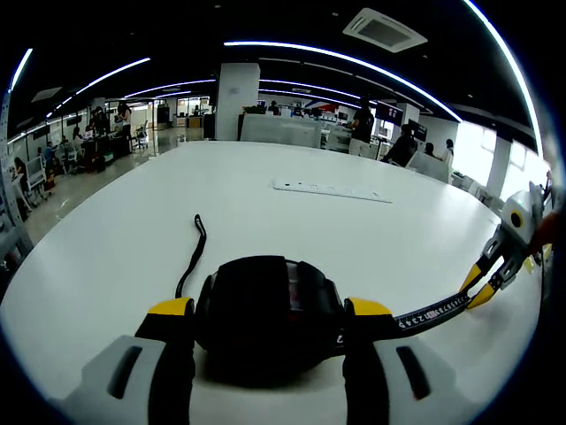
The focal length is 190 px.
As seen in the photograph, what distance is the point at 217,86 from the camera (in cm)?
415.8

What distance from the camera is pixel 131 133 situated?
139.88 inches

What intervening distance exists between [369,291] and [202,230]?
0.21 m

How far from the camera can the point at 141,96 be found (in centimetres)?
406.9

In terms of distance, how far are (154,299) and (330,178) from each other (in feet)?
1.56

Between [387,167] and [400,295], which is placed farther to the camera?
[387,167]

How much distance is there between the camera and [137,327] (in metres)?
0.10

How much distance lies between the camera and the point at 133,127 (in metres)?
3.70

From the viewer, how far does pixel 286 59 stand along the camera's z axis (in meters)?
3.80

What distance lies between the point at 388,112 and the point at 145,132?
603.9 cm

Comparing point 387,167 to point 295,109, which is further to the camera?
point 295,109

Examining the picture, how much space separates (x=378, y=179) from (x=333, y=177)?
0.20 m

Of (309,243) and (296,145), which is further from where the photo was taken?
(296,145)

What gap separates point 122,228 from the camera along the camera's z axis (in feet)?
0.69

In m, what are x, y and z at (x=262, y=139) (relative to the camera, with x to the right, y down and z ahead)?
(-0.085, -0.402, 0.942)

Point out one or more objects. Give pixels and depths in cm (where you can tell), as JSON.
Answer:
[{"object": "dark blade", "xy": [435, 312]}, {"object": "black tape measure case", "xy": [267, 313], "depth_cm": 6.9}, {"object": "white power strip", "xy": [332, 188], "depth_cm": 42.3}]

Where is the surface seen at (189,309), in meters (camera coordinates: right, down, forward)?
(-0.048, 0.052, 0.085)

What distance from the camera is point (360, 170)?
25.46 inches
